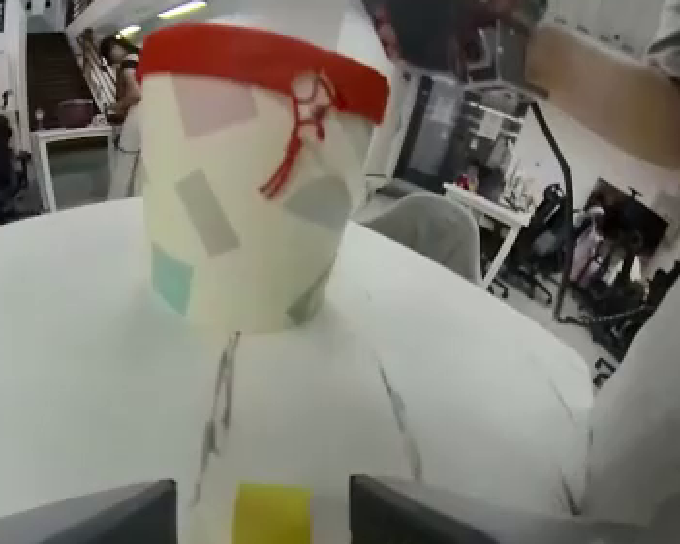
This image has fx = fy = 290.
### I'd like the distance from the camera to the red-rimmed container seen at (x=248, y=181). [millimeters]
Estimated at 161 mm.

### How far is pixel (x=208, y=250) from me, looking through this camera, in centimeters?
Its depth is about 17.8 cm.

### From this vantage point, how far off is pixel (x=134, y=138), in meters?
Estimated at 1.917 m.

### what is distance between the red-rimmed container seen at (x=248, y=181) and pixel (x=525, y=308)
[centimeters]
I'd say 320.6 cm.

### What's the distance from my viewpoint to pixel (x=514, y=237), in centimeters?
Depth: 191.3 cm.

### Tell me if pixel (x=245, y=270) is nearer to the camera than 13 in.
yes

